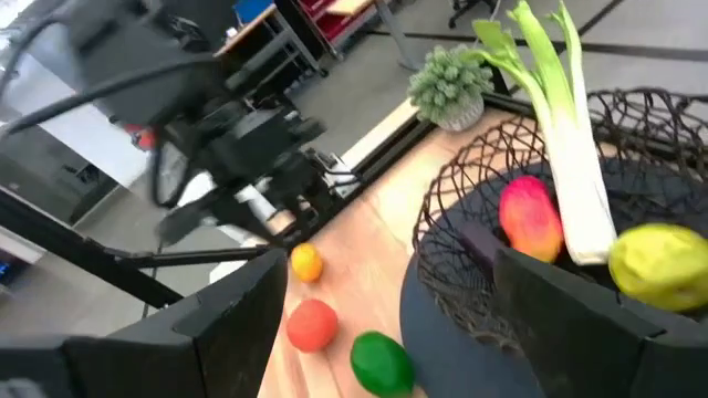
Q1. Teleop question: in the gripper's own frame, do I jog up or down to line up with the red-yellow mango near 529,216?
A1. down

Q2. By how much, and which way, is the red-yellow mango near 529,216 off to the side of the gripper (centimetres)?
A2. 17.5cm to the right

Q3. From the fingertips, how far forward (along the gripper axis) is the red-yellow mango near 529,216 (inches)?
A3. 10.0in

